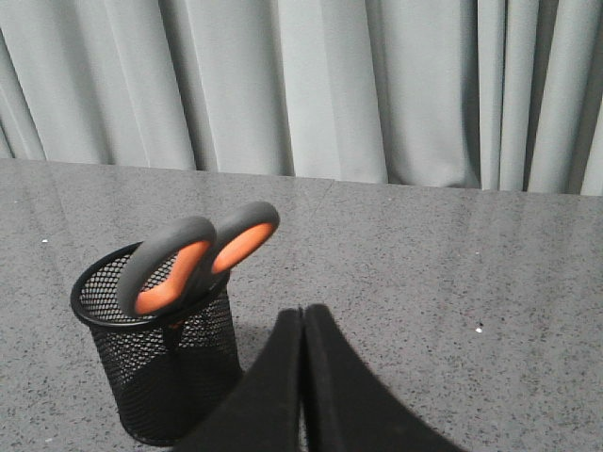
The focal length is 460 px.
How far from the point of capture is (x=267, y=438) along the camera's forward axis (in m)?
0.062

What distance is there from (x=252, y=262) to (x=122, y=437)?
0.649 ft

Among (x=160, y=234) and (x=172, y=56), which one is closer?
(x=160, y=234)

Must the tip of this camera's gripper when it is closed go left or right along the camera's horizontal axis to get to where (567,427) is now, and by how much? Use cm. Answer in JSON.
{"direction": "right", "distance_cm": 15.3}

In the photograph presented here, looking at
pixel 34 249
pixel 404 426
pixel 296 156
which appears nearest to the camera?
pixel 404 426

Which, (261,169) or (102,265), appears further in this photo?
(261,169)

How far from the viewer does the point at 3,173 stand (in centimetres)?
71.6

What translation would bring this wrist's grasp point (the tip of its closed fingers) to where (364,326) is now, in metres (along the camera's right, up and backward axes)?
(0.045, -0.054, -0.244)

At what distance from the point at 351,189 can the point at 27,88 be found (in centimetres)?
51.4

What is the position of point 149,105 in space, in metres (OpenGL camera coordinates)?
(-0.216, 0.153, -0.643)

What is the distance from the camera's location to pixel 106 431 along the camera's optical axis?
0.956ft

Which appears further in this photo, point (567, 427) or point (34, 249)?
point (34, 249)

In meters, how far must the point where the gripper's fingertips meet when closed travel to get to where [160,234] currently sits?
0.084

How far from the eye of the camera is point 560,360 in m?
0.318

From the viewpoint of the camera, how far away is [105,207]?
0.583m

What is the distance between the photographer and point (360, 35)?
52.8 centimetres

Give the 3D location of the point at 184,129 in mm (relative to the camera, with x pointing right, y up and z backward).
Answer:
(-174, 125, -667)

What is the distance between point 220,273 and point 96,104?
582mm

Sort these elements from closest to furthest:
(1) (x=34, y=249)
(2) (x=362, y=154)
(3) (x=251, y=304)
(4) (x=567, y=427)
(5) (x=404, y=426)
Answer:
(5) (x=404, y=426) → (4) (x=567, y=427) → (3) (x=251, y=304) → (1) (x=34, y=249) → (2) (x=362, y=154)

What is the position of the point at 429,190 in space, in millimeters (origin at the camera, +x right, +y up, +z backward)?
(151, 31, -562)

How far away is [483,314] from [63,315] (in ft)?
1.140

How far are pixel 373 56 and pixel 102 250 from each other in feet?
1.243

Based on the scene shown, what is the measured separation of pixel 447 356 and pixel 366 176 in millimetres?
311

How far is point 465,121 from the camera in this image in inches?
22.13

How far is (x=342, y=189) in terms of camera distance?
0.582m

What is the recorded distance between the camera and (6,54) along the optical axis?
0.690m

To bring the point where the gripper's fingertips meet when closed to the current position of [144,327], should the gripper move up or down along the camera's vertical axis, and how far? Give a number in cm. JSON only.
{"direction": "down", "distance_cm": 2.3}
